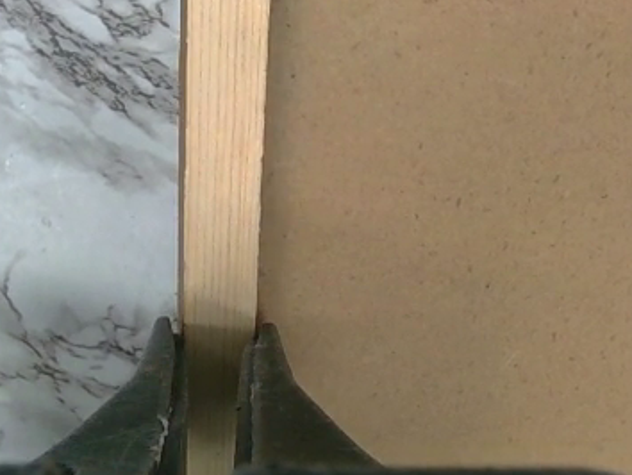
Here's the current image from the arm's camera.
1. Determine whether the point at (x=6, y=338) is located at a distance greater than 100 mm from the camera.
Yes.
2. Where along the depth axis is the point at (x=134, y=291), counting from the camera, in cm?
Approximately 25.4 cm.
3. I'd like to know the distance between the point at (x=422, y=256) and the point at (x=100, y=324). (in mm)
Approximately 140 mm.
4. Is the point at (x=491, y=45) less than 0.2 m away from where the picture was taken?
Yes.
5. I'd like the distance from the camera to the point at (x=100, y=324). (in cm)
Approximately 25.8 cm.
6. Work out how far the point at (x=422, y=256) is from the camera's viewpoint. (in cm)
Approximately 17.2 cm.
